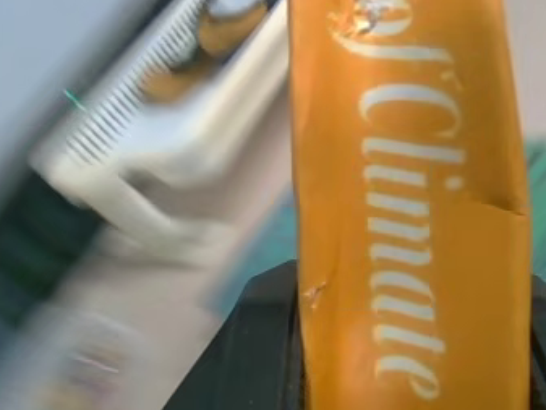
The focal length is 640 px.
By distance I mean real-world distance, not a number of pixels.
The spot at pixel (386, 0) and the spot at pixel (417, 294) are 37 mm apart.
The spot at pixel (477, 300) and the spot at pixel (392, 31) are 34 mm apart.
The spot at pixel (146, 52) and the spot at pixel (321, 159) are 631 mm apart.
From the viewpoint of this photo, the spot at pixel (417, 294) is 69 mm away.
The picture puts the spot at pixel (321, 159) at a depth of 76 mm.
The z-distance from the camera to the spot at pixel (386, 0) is 79 mm.
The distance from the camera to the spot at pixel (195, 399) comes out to 69 mm.
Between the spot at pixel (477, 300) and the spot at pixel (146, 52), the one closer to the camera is the spot at pixel (477, 300).
